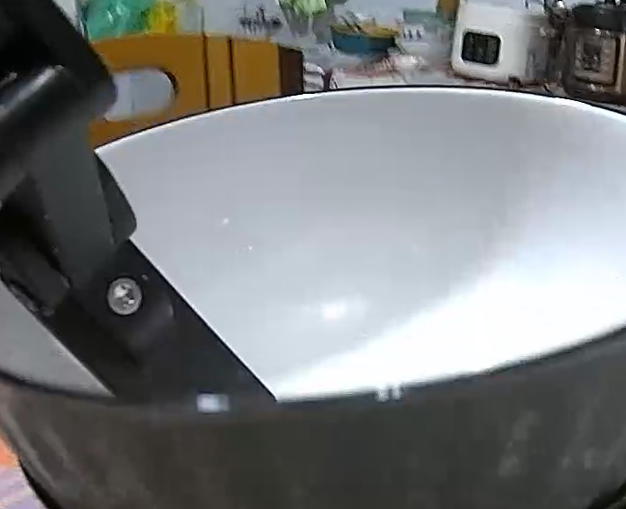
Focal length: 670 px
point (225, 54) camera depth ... 75.2 cm.
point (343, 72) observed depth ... 180.4 cm.
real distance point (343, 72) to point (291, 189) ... 172.4 cm.
